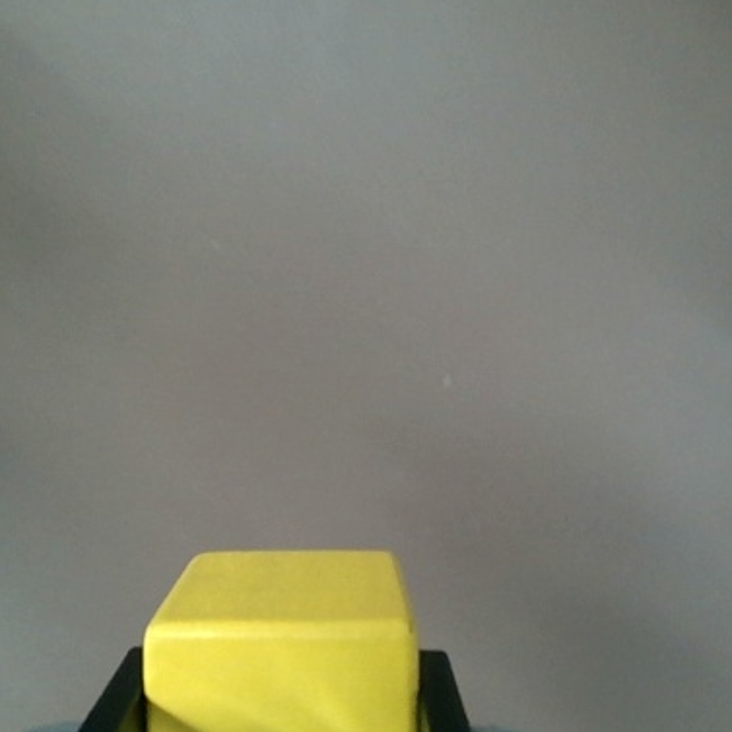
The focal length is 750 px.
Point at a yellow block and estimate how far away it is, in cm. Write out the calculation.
Position in the image: (280, 653)
Opposite edges: (150, 714), (416, 714)
Size in pixels = 416 - 150 = 266 px
True size ≈ 4.8 cm
Distance from the camera = focal length · true size / size in pixels = 750 · 4.8 / 266 = 13.5 cm
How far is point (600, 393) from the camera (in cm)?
48.0
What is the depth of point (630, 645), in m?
0.52
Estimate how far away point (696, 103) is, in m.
0.43
